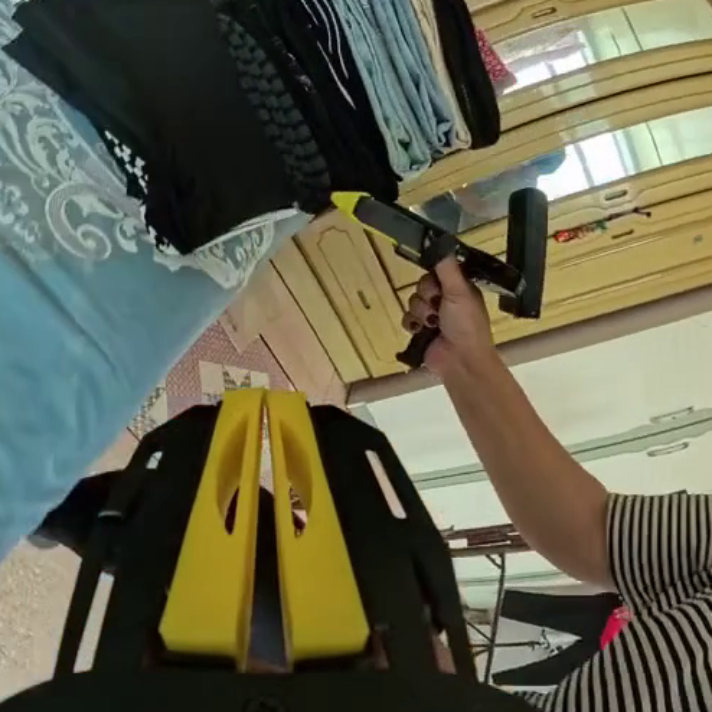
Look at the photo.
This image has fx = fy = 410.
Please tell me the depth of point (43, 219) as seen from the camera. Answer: 8.5 in
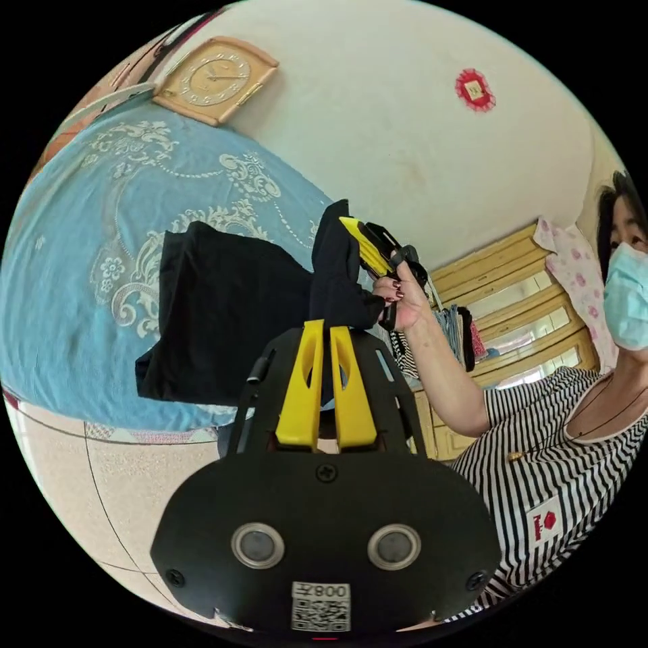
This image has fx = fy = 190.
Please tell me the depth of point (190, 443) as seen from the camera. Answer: 20.9 in
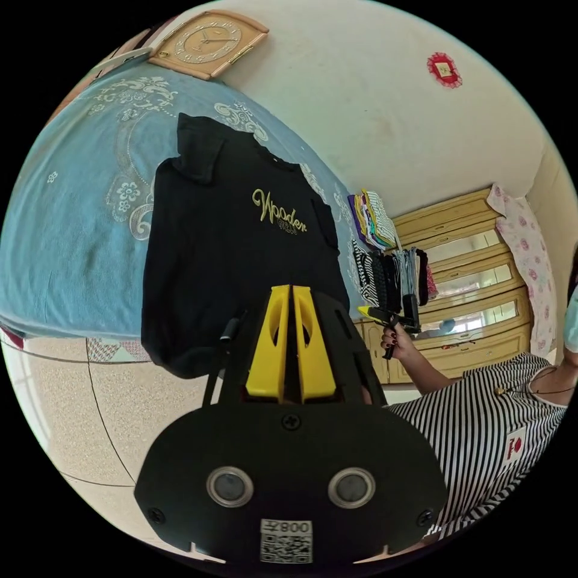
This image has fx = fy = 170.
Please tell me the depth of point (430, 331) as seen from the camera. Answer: 54.4 in
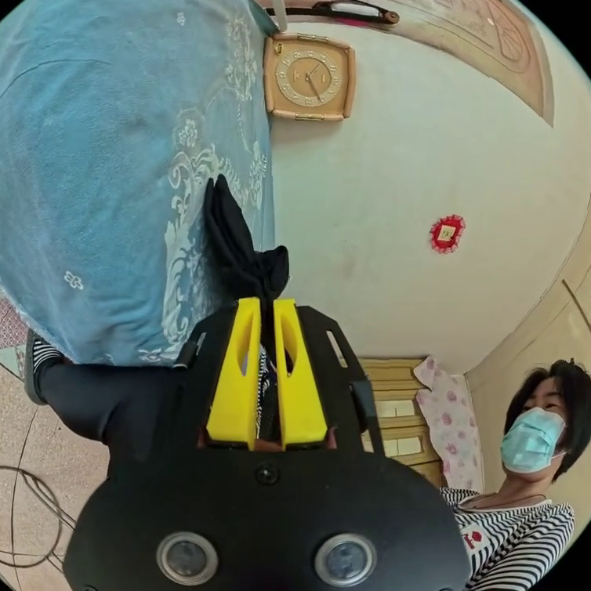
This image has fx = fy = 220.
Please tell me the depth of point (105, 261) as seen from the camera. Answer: 5.4 in
